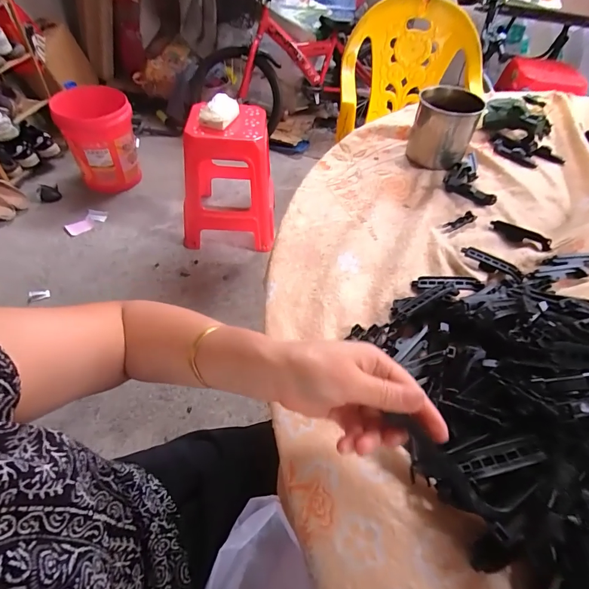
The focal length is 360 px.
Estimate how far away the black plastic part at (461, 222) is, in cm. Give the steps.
Opposite edges: (444, 231), (474, 214)
Physical size ≈ 4.6 cm
Apparent size = √((474 - 444)² + (231 - 214)²) = 34 px
Distance = focal length × physical size / apparent size = 360 × 4.6 / 34 = 48.7 cm
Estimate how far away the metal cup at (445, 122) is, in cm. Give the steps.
Opposite edges: (455, 86), (434, 170)
Physical size ≈ 13.6 cm
Apparent size = √((455 - 434)² + (170 - 86)²) = 87 px
Distance = focal length × physical size / apparent size = 360 × 13.6 / 87 = 56.3 cm
